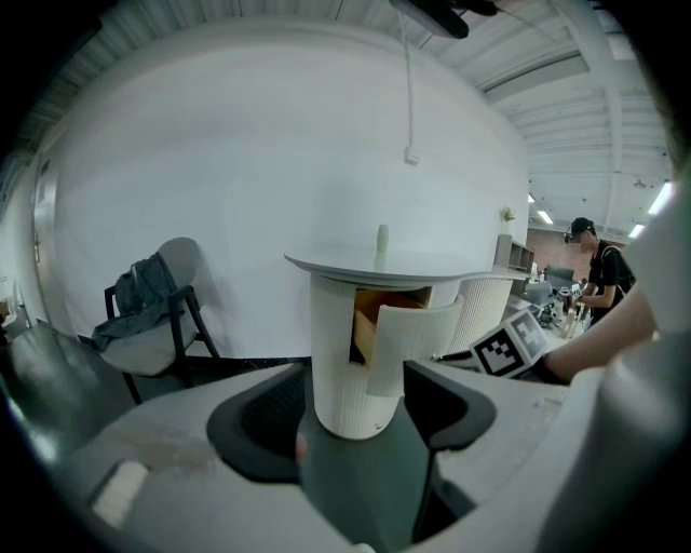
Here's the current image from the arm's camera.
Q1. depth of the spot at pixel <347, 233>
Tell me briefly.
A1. Roughly 81.2 cm from the viewpoint.

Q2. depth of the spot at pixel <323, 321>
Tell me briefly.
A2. Roughly 43.0 cm from the viewpoint.

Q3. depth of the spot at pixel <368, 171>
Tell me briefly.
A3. Roughly 75.5 cm from the viewpoint.

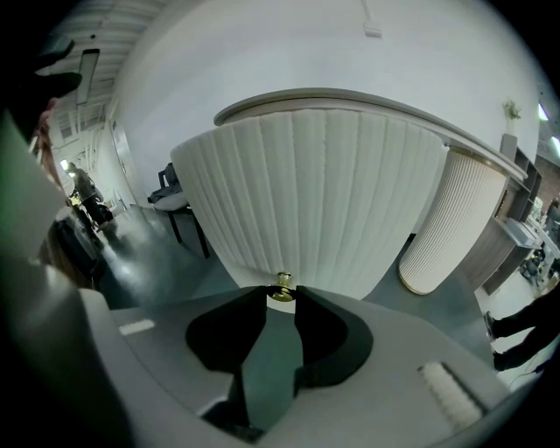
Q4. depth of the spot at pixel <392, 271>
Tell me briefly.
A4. Roughly 67.3 cm from the viewpoint.

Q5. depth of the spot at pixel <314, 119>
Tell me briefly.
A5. Roughly 6.2 cm from the viewpoint.

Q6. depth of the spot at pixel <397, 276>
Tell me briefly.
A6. Roughly 63.9 cm from the viewpoint.

